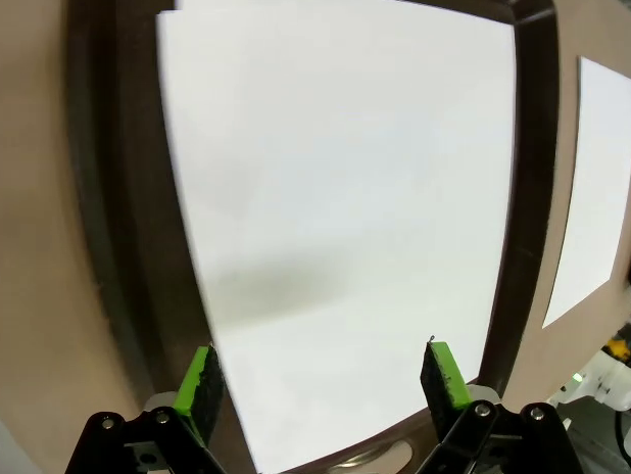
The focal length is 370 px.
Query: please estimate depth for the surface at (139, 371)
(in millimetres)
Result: around 166 mm
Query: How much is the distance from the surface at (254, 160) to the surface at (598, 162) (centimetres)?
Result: around 37.7 cm
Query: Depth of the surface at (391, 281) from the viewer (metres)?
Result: around 0.222 m
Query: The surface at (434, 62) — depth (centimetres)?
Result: around 18.5 cm
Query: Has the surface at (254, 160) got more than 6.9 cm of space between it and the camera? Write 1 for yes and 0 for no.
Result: 1
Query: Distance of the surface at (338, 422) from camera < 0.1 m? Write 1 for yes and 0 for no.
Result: 0
